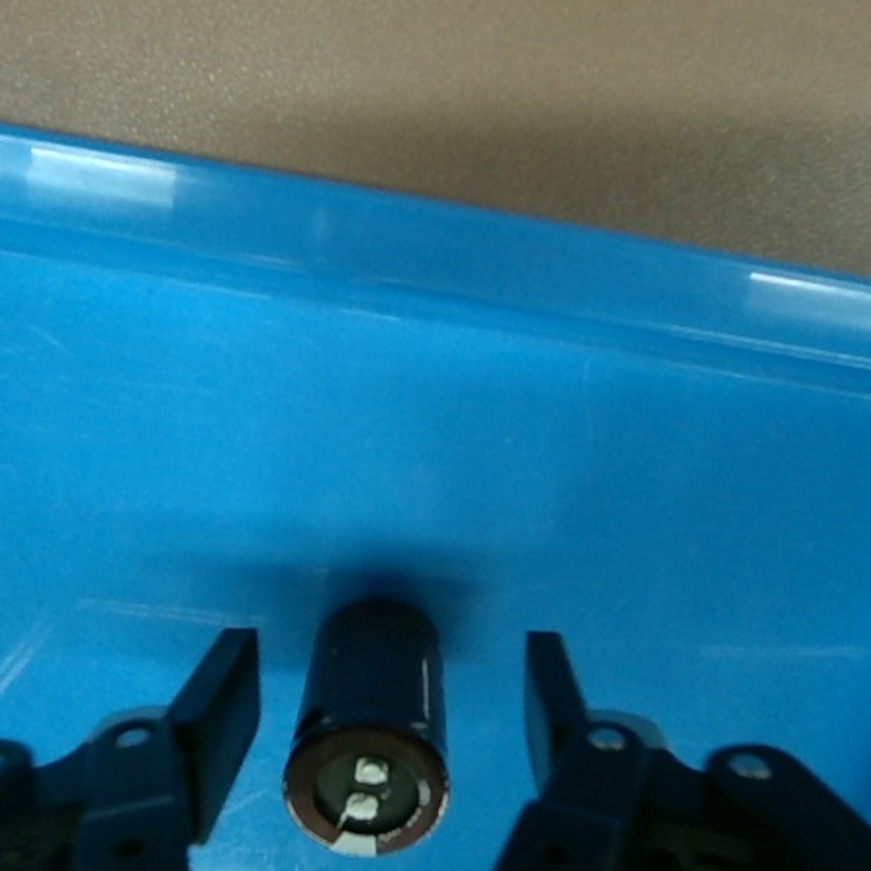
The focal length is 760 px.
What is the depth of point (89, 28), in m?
0.14
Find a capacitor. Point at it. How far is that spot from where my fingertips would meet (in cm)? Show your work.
Where the fingertips would meet: at (389, 696), depth ≈ 16.4 cm
Capacitor: at (372, 727), depth ≈ 13.4 cm
Ahead = object depth − fingertip depth = 13.4 − 16.4 = -3.0 cm
Right of the fingertips ≈ -0.1 cm
Down from the fingertips ≈ -0.6 cm
Distance = √(ahead² + right² + down²) = √((-3.0)² + (-0.1)² + (-0.6)²) = 3.1 cm
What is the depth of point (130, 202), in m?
0.12
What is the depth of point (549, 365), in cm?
15.6
